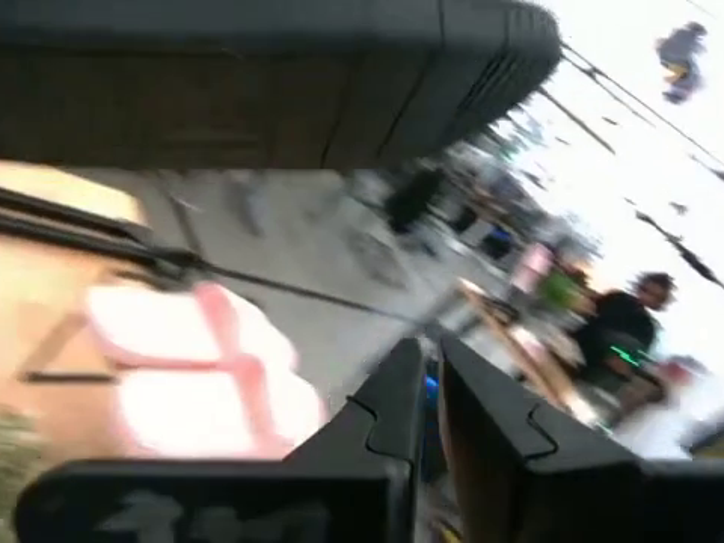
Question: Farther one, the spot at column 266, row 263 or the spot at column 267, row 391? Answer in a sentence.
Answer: Comparing the spot at column 266, row 263 with the spot at column 267, row 391, the object at greater depth is the spot at column 266, row 263.

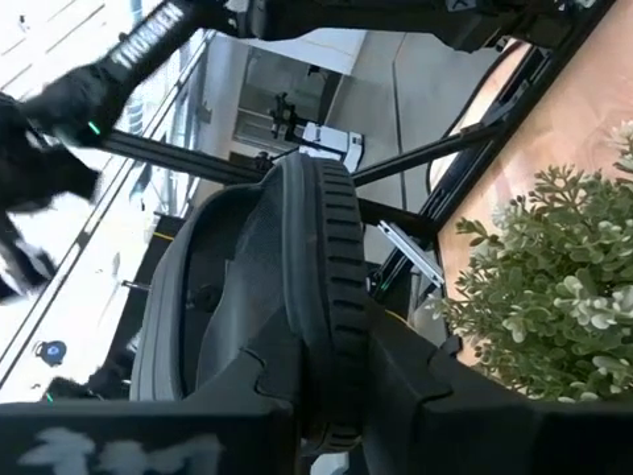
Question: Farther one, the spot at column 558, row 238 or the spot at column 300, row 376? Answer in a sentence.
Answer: Comparing the spot at column 558, row 238 with the spot at column 300, row 376, the object at greater depth is the spot at column 558, row 238.

